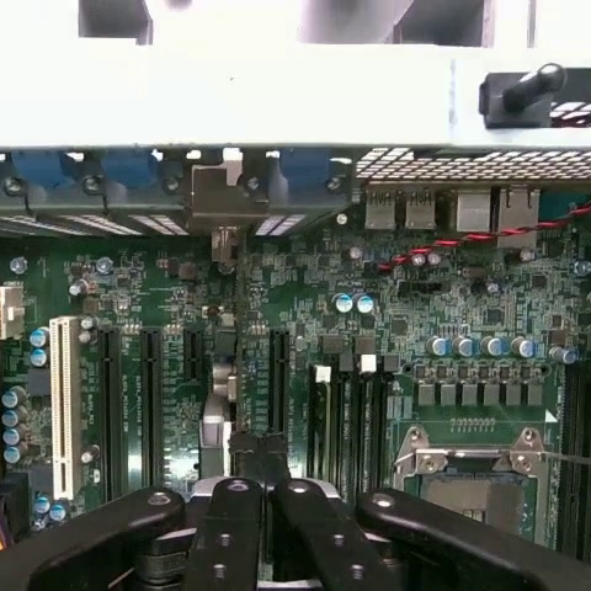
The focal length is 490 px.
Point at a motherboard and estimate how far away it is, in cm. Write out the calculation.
Pixel: (405, 376)
Opposite edges: (4, 362), (566, 380)
Apparent span = √((566 - 4)² + (380 - 362)²) = 562 px
Physical span ≈ 27.6 cm
Distance = focal length × physical span / apparent span = 490 × 27.6 / 562 = 24.1 cm
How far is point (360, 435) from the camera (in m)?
0.234
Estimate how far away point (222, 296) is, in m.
0.234
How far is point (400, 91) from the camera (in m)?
0.081
